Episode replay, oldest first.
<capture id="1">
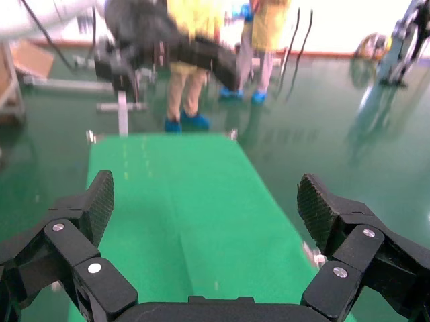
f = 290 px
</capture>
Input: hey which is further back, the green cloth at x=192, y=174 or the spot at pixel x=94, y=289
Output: green cloth at x=192, y=174
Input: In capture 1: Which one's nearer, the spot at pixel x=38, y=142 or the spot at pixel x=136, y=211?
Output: spot at pixel x=136, y=211
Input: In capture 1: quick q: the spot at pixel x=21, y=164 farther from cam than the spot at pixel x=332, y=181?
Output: no
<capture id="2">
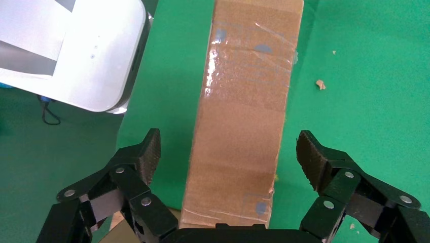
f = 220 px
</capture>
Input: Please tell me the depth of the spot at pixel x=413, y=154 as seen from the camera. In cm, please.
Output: 36
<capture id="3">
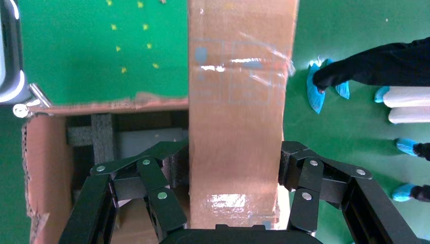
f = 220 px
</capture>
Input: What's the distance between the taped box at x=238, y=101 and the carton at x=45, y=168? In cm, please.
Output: 37
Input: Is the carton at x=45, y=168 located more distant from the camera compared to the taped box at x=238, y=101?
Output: yes
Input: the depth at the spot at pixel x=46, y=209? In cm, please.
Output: 34
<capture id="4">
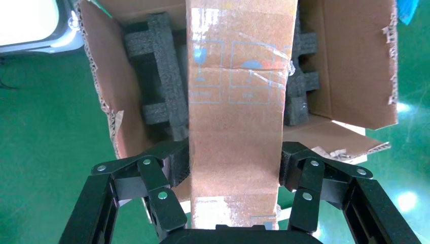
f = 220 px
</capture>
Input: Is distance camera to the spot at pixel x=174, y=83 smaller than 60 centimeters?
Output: yes
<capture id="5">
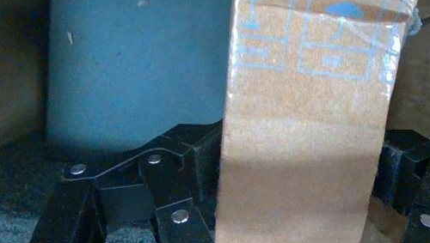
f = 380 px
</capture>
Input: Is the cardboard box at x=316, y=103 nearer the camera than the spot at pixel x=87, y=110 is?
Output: yes
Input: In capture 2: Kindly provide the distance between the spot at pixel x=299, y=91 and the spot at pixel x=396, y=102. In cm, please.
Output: 16
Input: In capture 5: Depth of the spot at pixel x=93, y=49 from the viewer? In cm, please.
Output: 33
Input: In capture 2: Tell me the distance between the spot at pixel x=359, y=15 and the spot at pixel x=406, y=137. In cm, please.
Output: 22
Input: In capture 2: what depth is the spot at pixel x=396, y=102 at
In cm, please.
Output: 37
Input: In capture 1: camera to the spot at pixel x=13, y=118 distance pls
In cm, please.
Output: 231
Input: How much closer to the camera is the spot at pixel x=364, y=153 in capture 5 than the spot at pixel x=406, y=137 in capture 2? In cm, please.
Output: 25
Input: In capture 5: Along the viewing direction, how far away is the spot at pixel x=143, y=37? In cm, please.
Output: 32
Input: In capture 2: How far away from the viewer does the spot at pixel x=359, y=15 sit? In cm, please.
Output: 37
